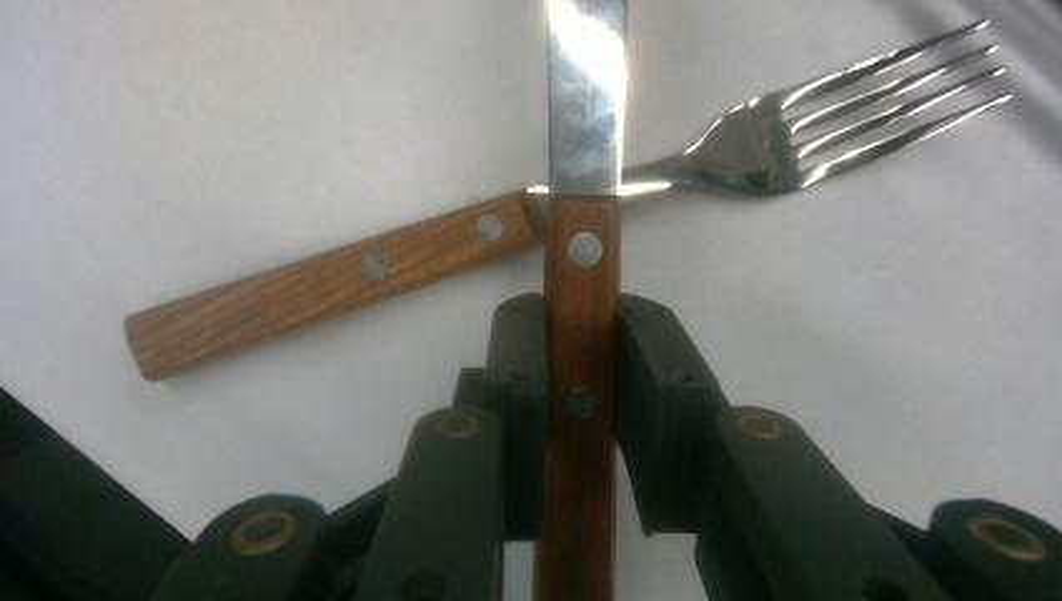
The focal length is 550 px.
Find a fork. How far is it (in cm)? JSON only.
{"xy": [780, 143], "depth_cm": 13.2}
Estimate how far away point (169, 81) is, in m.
0.134
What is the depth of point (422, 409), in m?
0.134
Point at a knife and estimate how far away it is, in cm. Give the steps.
Pixel: (592, 231)
Edges: (547, 299), (618, 301)
Size in pixels = √((618 − 547)² + (301 − 299)²) = 71 px
True size ≈ 1.1 cm
Distance = focal length × true size ÷ size in pixels = 550 × 1.1 ÷ 71 = 8.5 cm
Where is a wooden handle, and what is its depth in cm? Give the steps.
Pixel: (189, 331)
Edges: (324, 253), (343, 312)
Size in pixels = √((343 − 324)² + (312 − 253)²) = 62 px
True size ≈ 1.4 cm
Distance = focal length × true size ÷ size in pixels = 550 × 1.4 ÷ 62 = 12.4 cm
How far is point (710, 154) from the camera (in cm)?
13.3
